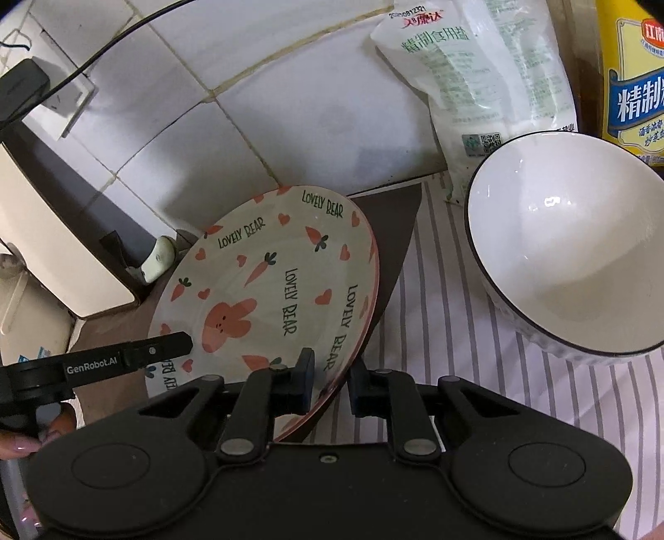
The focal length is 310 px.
- What is the distance between the camera and the point at column 283, row 47? (Unit: inches) Reply in plain English.
- Close to 6.2 inches.
- Compare the depth of the point at column 235, row 156 and the point at column 327, row 37. Which is farther? Reply in plain English.
- The point at column 235, row 156 is more distant.
- Measure how far the point at column 283, row 47 and the point at column 256, row 502 are from each other. (Unit: inches) Reply in plain English.
- Just about 8.9 inches.
